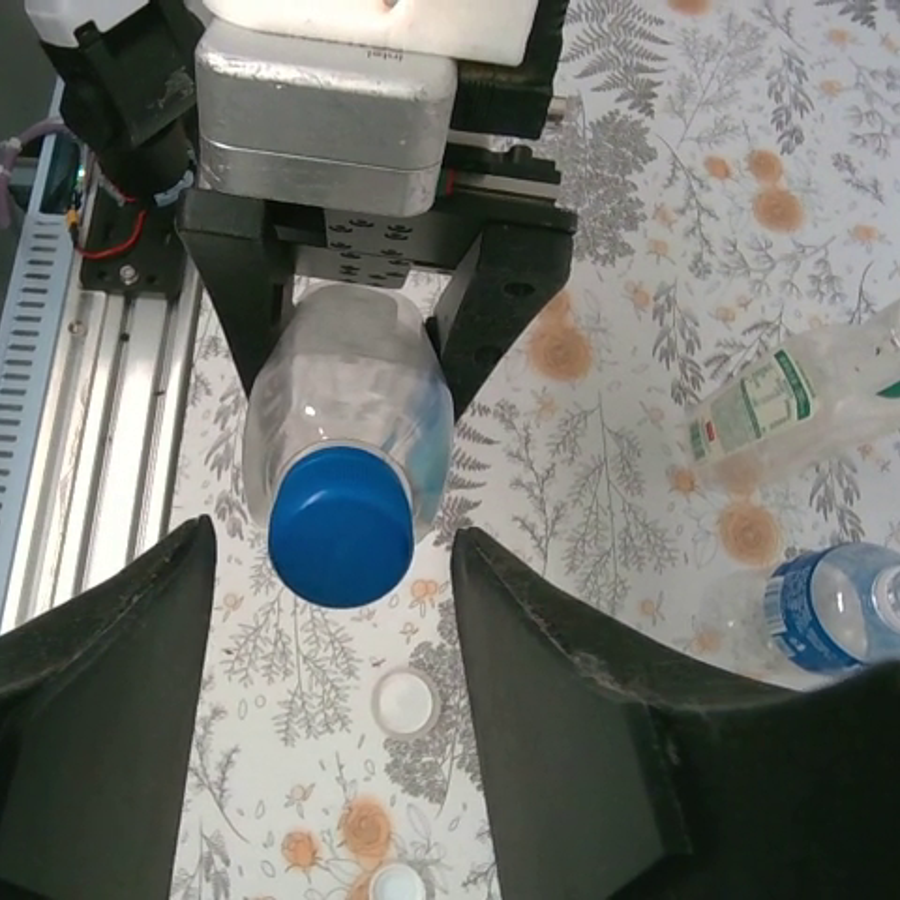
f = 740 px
Q: Suppose the tall bottle @ (839, 385) stays put and the blue cap @ (340, 535) is blown toward it. Would the blue cap @ (340, 535) drift to the right in the photo?
[a] yes [b] no
A: [a]
Q: If a line-scan sensor read this frame column by column starting from the left edge, which would it capture first, the white cap @ (405, 704) or the tall bottle @ (839, 385)?
[a] the tall bottle [b] the white cap
A: [b]
Q: Would a student be correct in claiming the camera is closer to the blue cap @ (340, 535) than to the tall bottle @ (839, 385)?
[a] yes [b] no
A: [a]
Q: Towing the tall bottle @ (839, 385) and the blue cap @ (340, 535) away from the lens together, is the tall bottle @ (839, 385) the trailing one?
[a] yes [b] no
A: [b]
